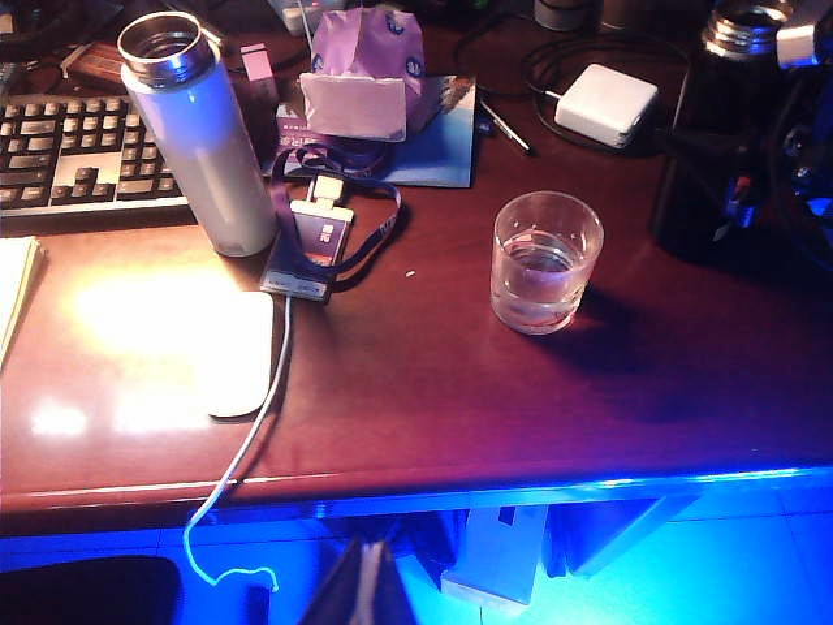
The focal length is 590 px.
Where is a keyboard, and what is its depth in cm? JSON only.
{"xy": [76, 155], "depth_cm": 57.6}
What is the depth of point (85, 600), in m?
0.660
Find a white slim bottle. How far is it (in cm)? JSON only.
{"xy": [175, 77], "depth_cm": 38.3}
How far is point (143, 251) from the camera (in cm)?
54.8
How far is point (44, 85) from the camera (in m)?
0.640
